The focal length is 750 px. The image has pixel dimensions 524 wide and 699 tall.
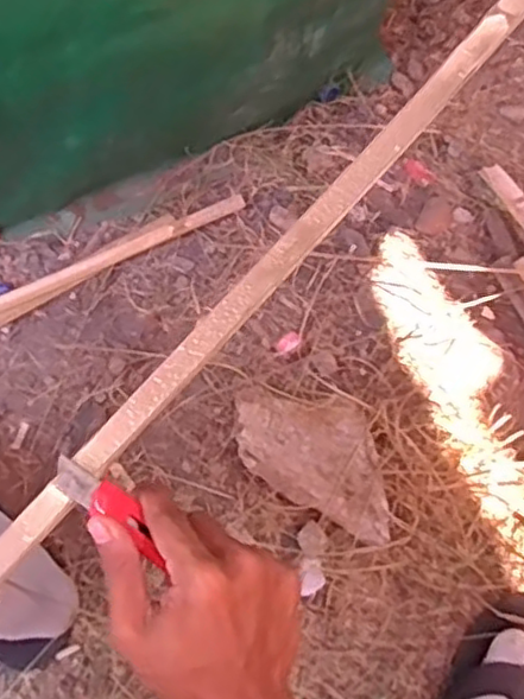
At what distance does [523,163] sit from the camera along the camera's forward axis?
1.043 metres

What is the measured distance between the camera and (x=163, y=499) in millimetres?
441

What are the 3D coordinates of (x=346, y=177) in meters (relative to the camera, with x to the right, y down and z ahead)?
(0.059, -0.122, 0.518)

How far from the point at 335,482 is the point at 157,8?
0.507 meters

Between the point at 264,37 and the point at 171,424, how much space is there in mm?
439

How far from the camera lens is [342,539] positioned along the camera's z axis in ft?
2.660

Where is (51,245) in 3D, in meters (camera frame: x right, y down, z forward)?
(-0.265, -0.133, 0.922)

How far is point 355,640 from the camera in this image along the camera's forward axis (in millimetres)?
813

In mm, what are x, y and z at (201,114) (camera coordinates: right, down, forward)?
(-71, -275, 843)

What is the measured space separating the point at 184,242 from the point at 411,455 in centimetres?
38.1

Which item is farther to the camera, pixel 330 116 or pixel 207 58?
pixel 330 116

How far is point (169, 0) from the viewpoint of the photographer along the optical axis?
0.619 meters

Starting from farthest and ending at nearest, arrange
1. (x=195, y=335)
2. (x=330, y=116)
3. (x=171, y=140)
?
(x=330, y=116)
(x=171, y=140)
(x=195, y=335)

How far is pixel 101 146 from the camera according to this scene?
0.800m

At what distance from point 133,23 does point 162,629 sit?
1.597ft

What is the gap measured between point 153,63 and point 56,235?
310mm

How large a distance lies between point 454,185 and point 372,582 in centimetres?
51.9

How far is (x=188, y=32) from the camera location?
666 mm

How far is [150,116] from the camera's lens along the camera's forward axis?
0.783 m

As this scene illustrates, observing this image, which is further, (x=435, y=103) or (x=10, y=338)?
(x=10, y=338)

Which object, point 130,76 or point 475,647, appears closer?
point 130,76

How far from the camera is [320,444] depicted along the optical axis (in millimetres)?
834

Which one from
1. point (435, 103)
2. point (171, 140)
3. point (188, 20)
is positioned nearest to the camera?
point (435, 103)
